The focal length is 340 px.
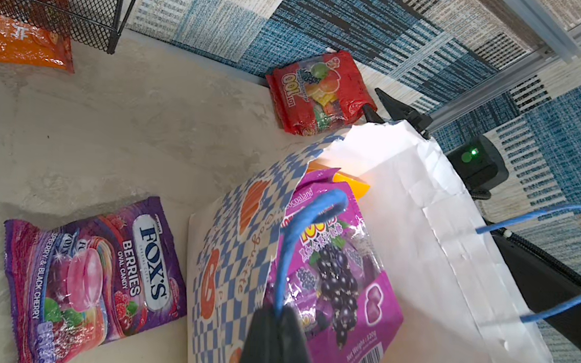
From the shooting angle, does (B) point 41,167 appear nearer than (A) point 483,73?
Yes

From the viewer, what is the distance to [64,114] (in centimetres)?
40.5

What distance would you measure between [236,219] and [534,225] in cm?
71.1

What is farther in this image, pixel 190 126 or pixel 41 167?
pixel 190 126

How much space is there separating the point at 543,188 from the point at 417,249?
20.61 inches

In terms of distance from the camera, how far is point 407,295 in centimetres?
39.3

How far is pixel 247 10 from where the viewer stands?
540mm

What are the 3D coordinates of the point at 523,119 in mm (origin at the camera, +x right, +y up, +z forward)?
(518, 134, 776)

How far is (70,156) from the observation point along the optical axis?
0.396m

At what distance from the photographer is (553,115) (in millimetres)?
733

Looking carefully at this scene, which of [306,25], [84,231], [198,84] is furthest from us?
[306,25]

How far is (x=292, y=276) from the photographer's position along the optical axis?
0.297 m

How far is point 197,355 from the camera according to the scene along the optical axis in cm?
33.0

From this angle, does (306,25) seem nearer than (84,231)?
No

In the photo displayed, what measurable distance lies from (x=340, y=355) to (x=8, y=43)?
1.545 feet

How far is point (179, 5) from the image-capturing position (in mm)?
506

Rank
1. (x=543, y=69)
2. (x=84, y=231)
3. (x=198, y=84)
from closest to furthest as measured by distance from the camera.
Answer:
(x=84, y=231)
(x=198, y=84)
(x=543, y=69)

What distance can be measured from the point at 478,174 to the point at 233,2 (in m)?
0.455

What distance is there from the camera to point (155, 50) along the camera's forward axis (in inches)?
20.45

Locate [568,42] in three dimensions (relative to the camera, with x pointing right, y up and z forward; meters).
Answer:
(0.519, 0.246, 0.636)

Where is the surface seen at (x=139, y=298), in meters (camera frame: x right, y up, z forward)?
(-0.162, -0.114, 0.379)

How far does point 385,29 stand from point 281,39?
0.201 meters
